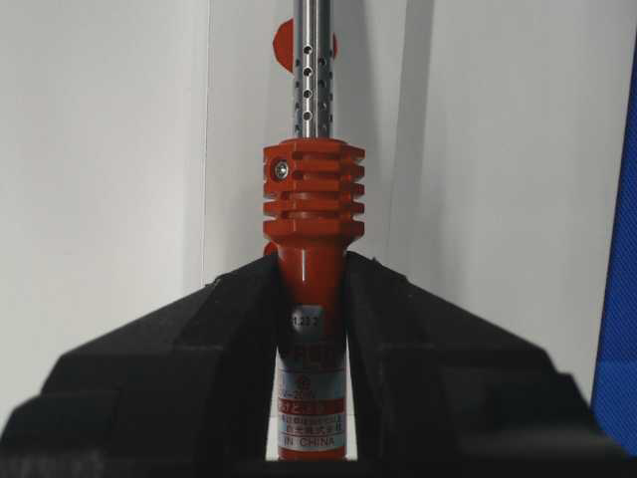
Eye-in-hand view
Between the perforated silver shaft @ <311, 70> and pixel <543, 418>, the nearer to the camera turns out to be pixel <543, 418>.
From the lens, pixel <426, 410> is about 0.070 meters away.
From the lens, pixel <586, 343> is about 0.228 meters away.
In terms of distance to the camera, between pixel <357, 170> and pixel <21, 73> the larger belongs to pixel <21, 73>.
